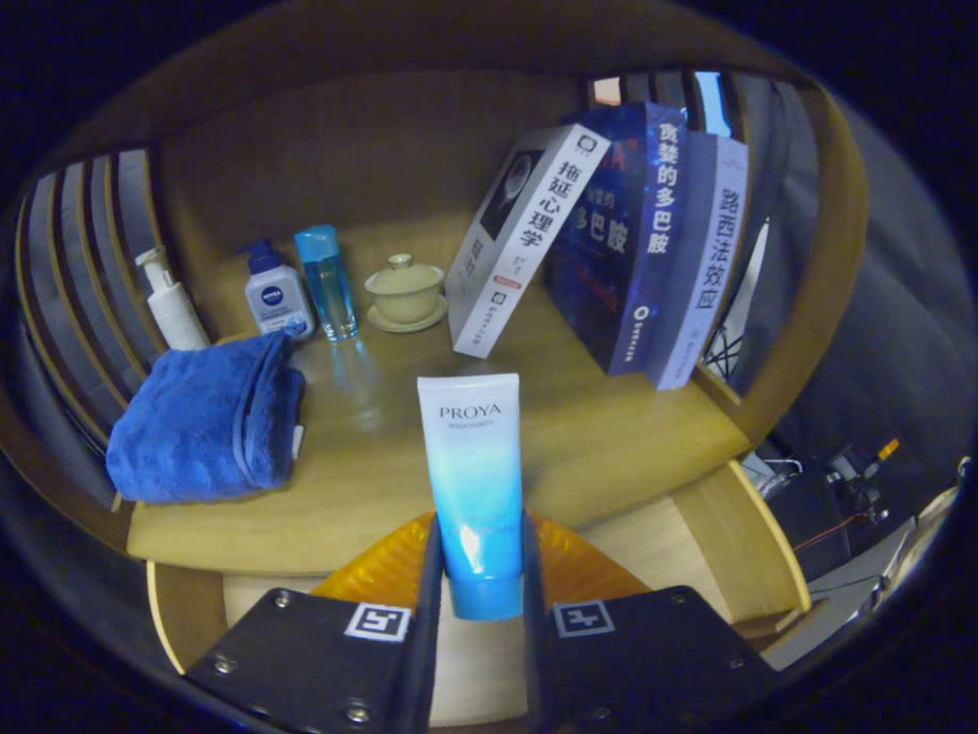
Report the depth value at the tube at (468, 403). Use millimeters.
Approximately 123 mm

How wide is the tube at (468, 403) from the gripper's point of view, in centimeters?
Approximately 3.3 cm

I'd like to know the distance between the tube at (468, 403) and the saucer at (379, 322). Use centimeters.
Approximately 25.2 cm

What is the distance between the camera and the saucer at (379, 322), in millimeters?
Approximately 338 mm

